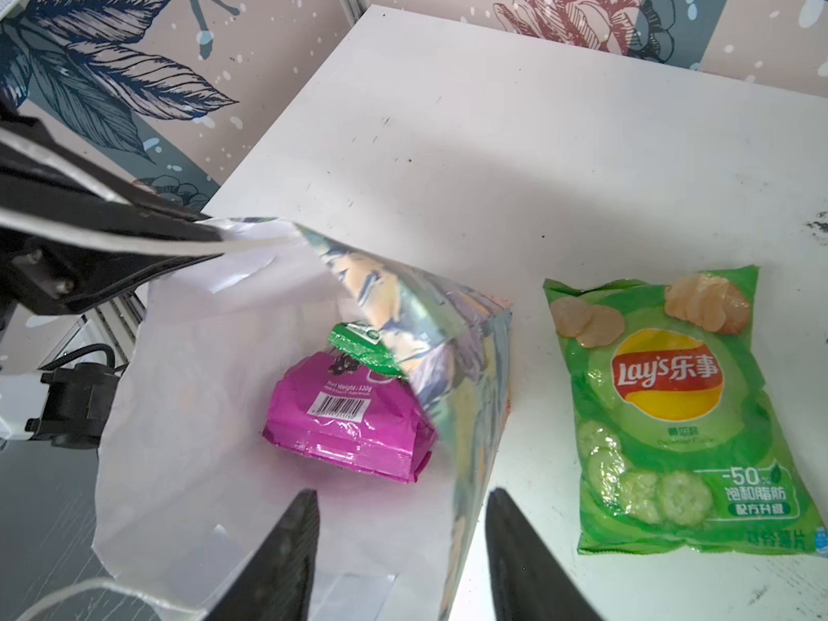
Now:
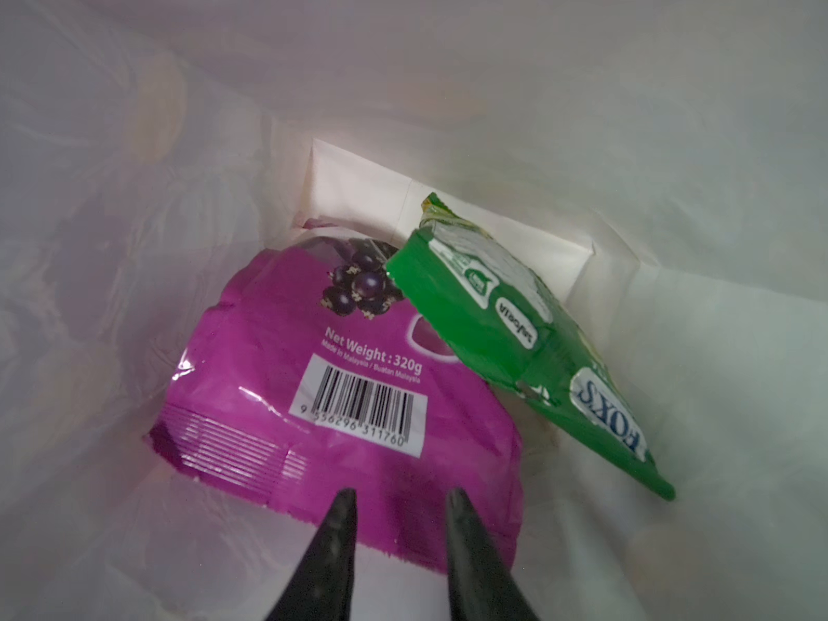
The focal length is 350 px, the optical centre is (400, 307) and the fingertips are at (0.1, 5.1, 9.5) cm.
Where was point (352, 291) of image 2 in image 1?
[344, 364]
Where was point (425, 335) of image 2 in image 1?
[374, 375]
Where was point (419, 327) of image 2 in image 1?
[372, 372]
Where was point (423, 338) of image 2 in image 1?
[373, 376]
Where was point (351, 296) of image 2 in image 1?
[344, 366]
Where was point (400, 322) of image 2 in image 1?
[364, 372]
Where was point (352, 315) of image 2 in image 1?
[342, 374]
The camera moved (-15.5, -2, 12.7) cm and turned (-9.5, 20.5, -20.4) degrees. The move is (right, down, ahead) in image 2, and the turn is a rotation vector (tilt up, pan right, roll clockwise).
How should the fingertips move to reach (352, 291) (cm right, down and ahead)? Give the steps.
Same point in image 1: (344, 364)
Lens distortion: small
Corrected for the turn = (344, 364) rotated by (9.5, -20.5, 20.4) degrees = (196, 260)
Parallax in x = 196 − 352 = -156 px
Pixels from centre = 196 − 400 = -204 px
Depth = (focal length × move right − pixels from centre × move ahead) ÷ parallax = (350 × (-15.5) − (-204) × 12.7) ÷ (-156) = (-5425 − (-2590.8)) ÷ (-156) = -2834.2 ÷ (-156) = 18.2 cm
Right of the camera = (x − centre x) × depth ÷ focal length = (352 − 400) × 18.2 ÷ 350 = -2.5 cm
Down from the camera = (y − centre y) × depth ÷ focal length = (291 − 307) × 18.2 ÷ 350 = -0.8 cm
Offset = (right, down, depth) − fingertips = (-2.5, -0.8, 18.2) − (0.1, 5.1, 9.5) = (-2.6, -5.9, 8.7) cm
Between the fingers? no
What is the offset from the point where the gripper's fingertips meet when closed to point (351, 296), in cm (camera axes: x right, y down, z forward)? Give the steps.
Same point in image 1: (344, 366)
Lens distortion: small
Corrected for the turn = (344, 366) rotated by (9.5, -20.5, 20.4) degrees = (196, 262)
Parallax in x = 196 − 351 = -155 px
Pixels from centre = 196 − 400 = -204 px
Depth = (focal length × move right − pixels from centre × move ahead) ÷ parallax = (350 × (-15.5) − (-204) × 12.7) ÷ (-155) = (-5425 − (-2590.8)) ÷ (-155) = -2834.2 ÷ (-155) = 18.3 cm
Right of the camera = (x − centre x) × depth ÷ focal length = (351 − 400) × 18.3 ÷ 350 = -2.6 cm
Down from the camera = (y − centre y) × depth ÷ focal length = (296 − 307) × 18.3 ÷ 350 = -0.6 cm
Offset = (right, down, depth) − fingertips = (-2.6, -0.6, 18.3) − (0.1, 5.1, 9.5) = (-2.7, -5.7, 8.8) cm
Between the fingers? no
